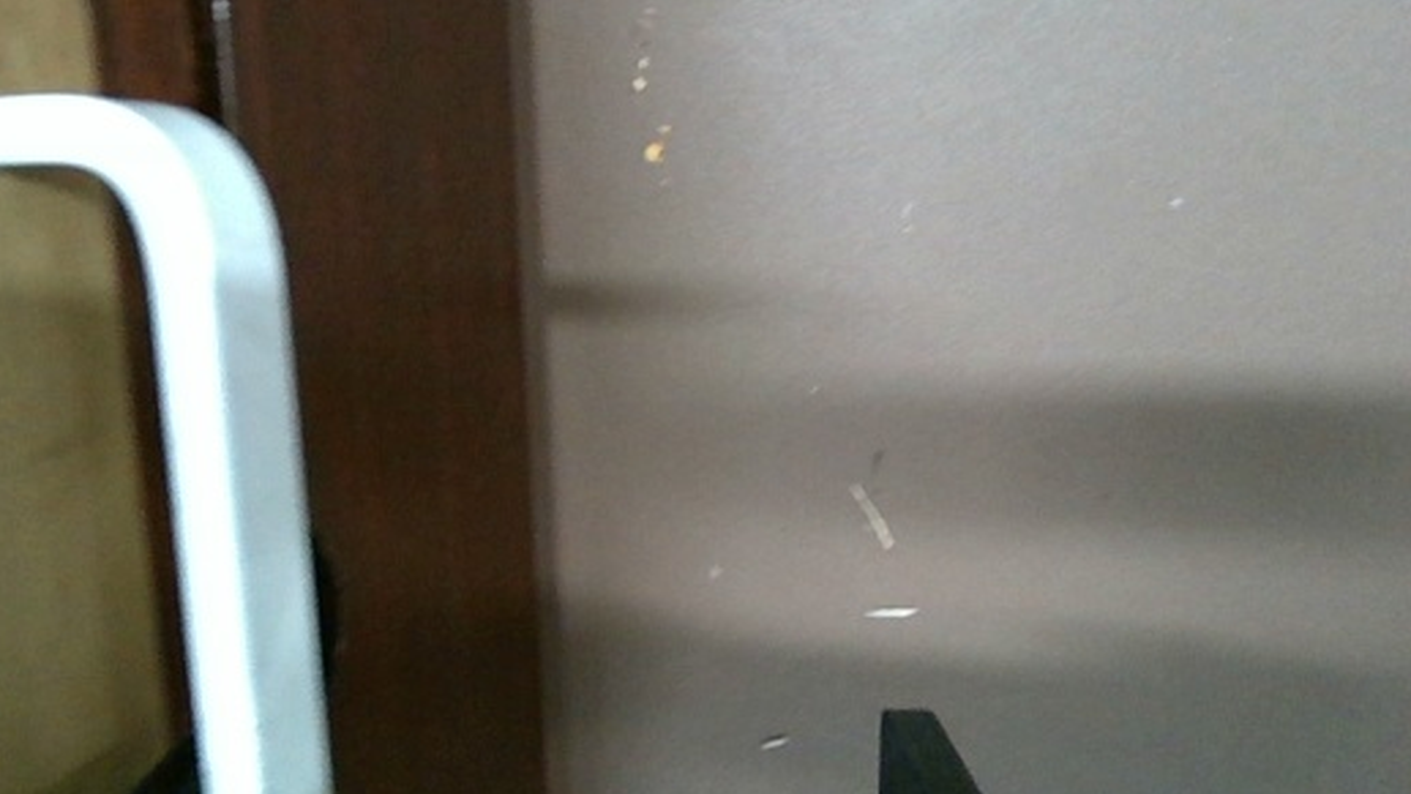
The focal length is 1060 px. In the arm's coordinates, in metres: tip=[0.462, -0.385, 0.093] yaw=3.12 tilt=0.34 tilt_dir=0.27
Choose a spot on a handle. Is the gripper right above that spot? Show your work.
Handle: at (195, 200)
Going straight down, the gripper lands at: (728, 514)
Offset right in the image ≈ -0.018 m
Offset up in the image ≈ 0.086 m
Image right, in the arm's axes = (cos(yaw), sin(yaw)) = (cos(3.12), sin(3.12)) = (-1.000, 0.022)
Image up, in the arm's axes = (-sin(yaw), cos(yaw)) = (-0.022, -1.000)
Move = offset right * image right + offset up * image up = -0.018 * (-1.000, 0.022) + 0.086 * (-0.022, -1.000) = (0.016, -0.086) m
New position = tip + move = (0.462, -0.385) + (0.016, -0.086) = (0.478, -0.471) m
Distance to move = sqrt(0.016^2 + (-0.086)^2) = 0.087 m
Lined up (within 0.02 m)? 0.087 >= 0.02, so no
